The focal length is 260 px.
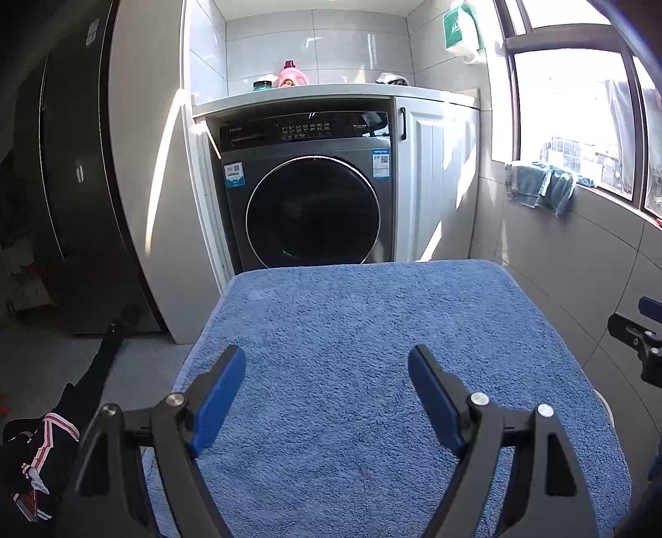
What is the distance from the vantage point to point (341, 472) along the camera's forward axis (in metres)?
0.186

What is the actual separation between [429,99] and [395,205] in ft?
1.507

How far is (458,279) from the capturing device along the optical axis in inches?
17.47

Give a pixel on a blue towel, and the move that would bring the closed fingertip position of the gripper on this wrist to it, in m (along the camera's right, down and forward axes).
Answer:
[364,373], offset (0.046, 0.080, 0.163)

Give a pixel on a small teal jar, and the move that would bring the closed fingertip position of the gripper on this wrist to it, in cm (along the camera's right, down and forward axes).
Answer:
[262,85], offset (-34.6, -105.8, 89.4)

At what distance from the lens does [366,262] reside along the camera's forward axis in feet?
3.270

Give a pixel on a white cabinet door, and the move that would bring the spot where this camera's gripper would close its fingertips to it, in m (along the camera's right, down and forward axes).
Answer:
[430,178], offset (0.409, -0.431, 0.761)

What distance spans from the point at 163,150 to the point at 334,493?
93.0cm

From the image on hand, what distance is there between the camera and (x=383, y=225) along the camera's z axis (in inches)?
36.88

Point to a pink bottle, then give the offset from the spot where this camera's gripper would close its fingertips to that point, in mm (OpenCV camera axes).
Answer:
(290, 77), offset (-197, -1101, 890)

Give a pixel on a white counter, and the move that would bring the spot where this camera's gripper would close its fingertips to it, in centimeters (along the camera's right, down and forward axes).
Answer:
(331,93), offset (1.4, -65.9, 56.2)

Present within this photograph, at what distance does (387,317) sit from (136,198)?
34.99 inches

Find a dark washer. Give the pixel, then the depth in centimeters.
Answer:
(310, 199), 83.1 centimeters

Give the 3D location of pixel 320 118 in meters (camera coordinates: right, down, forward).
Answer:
(-0.022, -0.526, 0.718)

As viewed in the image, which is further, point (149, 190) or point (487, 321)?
point (149, 190)

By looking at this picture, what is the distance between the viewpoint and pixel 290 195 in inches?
32.10

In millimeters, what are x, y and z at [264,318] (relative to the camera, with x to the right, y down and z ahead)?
(-101, 64, 395)

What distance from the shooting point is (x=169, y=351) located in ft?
3.159

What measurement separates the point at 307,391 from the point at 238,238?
28.90 inches

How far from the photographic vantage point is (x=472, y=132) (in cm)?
80.0

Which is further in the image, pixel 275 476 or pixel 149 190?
pixel 149 190

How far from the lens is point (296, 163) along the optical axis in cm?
76.4

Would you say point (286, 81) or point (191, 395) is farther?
point (286, 81)
